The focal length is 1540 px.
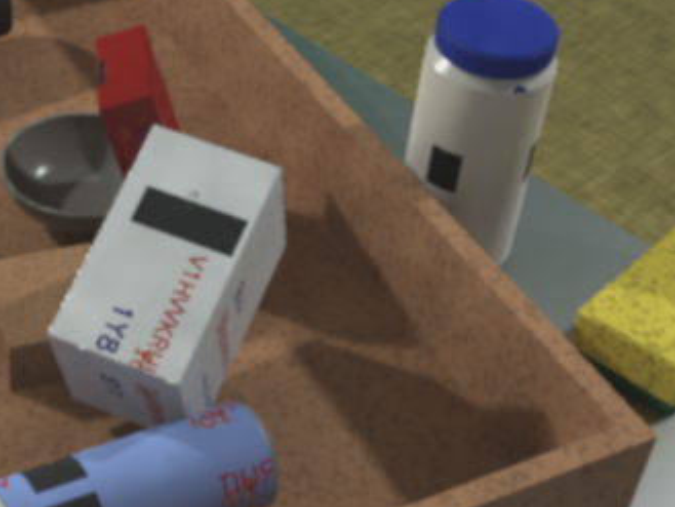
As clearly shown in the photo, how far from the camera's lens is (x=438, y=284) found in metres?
0.82

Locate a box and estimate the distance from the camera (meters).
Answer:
[171,280], 0.701 meters

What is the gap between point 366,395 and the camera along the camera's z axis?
2.649ft

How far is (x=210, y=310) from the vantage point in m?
0.69

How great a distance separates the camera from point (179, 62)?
101.6cm

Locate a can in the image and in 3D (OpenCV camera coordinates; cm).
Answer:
(128,497), at (-9.2, 10.8, 67.6)

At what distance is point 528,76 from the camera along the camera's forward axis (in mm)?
803

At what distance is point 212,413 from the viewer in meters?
0.72

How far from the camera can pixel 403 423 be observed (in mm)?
795

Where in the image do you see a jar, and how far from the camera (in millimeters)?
(483, 111), 807 millimeters

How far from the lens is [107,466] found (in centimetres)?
68.0
